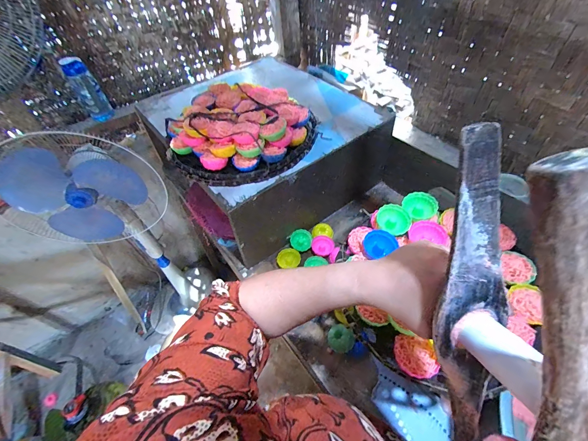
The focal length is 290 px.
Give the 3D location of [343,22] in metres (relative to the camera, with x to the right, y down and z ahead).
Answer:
(0.179, -0.711, 1.038)

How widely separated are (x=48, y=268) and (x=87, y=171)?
25.82 inches

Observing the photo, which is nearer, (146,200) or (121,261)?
(146,200)

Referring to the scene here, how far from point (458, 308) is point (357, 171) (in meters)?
0.673

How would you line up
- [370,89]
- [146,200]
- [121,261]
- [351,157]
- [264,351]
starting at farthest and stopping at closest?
[121,261], [370,89], [146,200], [351,157], [264,351]

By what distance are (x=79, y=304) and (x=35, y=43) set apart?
109.6 centimetres

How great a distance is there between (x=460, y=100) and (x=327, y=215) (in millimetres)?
488

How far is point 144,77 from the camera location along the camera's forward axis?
1.115 m

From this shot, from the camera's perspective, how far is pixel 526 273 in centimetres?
46.9

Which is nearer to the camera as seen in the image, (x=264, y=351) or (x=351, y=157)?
(x=264, y=351)

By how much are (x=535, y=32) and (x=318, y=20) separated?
782 millimetres

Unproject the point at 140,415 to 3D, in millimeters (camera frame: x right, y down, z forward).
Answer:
(-103, 132, 195)

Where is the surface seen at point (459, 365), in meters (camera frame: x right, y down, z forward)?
(0.141, 0.123, 0.247)

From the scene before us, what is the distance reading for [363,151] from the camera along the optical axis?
81.5cm

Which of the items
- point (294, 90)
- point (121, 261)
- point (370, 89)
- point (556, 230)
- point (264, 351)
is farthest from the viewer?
point (121, 261)

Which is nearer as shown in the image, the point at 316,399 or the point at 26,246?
the point at 316,399

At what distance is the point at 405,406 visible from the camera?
55.7 centimetres

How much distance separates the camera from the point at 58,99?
98.5cm

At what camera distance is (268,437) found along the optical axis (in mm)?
228

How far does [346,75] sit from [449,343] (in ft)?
3.942

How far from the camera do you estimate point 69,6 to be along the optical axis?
87.7 cm

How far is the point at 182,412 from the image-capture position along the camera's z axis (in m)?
0.206

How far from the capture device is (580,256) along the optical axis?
0.345 ft
